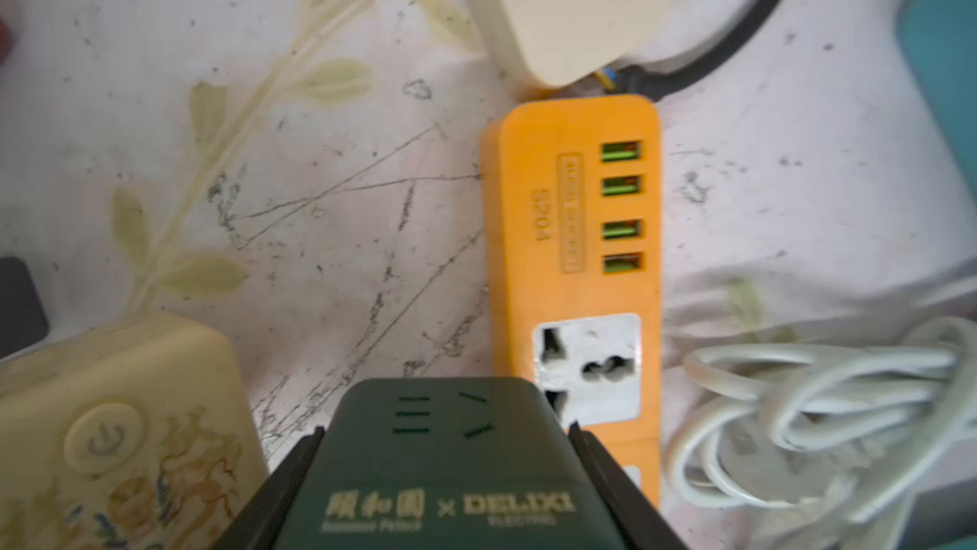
Which way is the orange power strip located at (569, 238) from the hand, and how far along each of the hand's axes? Use m. No need to be exact. Answer in JSON. Positive means right and down and forward.
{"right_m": 0.04, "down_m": -0.04, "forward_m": 0.04}

How far is the dark green cube socket from the end effector fingertips? Use m. No need to be exact. Answer in JSON.
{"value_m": 0.04}

